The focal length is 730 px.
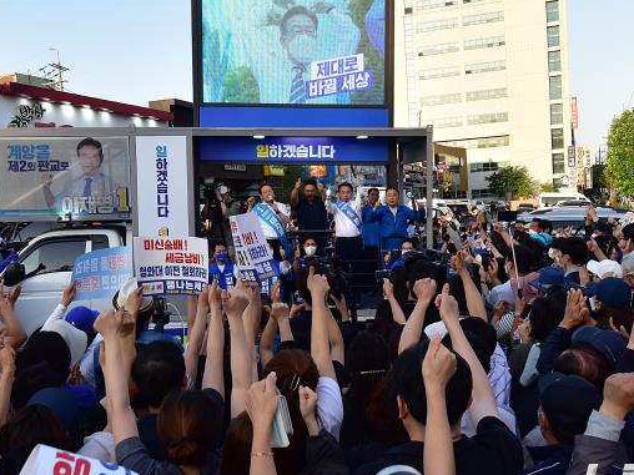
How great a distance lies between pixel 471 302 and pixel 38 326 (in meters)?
6.83

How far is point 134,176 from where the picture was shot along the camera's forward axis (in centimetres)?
1018

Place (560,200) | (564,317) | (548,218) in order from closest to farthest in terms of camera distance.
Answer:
(564,317) < (548,218) < (560,200)

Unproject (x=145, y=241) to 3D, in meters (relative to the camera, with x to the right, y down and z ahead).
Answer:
(-1.33, 0.03, 5.65)

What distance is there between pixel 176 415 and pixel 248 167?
16935 mm

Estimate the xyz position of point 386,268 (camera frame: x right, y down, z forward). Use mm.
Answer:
(967, 436, 10234)

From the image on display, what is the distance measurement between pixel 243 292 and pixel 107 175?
274 inches

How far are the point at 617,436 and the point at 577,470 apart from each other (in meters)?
0.18

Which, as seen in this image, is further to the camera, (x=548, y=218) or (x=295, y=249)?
(x=548, y=218)

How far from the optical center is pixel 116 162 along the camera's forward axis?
1028cm

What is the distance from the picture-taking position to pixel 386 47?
11.8 m

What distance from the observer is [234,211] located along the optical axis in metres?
14.5

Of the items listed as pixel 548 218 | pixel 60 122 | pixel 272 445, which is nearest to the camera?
pixel 272 445

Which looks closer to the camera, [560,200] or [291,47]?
[291,47]

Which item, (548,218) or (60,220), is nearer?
(60,220)

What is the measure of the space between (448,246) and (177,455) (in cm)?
1029

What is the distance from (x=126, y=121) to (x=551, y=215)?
18179mm

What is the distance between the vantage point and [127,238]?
1037 centimetres

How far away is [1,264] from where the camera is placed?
936cm

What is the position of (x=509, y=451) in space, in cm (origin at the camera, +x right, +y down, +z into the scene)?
(70, 78, 265)

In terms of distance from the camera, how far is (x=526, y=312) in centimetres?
662

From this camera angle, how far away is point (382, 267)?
10.6 metres

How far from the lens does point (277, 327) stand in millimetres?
5142
